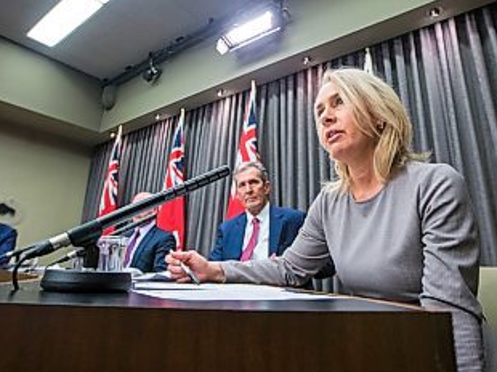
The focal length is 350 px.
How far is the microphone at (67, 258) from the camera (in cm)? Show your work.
Edges: (46, 265), (84, 251)
True span parallel to the image plane ≈ 9.0 cm
Span in the image = √((84 - 46)² + (265 - 251)²) = 40 px
Depth = focal length · true span / span in the image = 350 · 9.0 / 40 = 78.8 cm
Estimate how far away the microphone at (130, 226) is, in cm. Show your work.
Edges: (111, 235), (156, 215)
True span parallel to the image plane ≈ 14.7 cm
Span in the image = √((156 - 111)² + (235 - 215)²) = 49 px
Depth = focal length · true span / span in the image = 350 · 14.7 / 49 = 105.0 cm
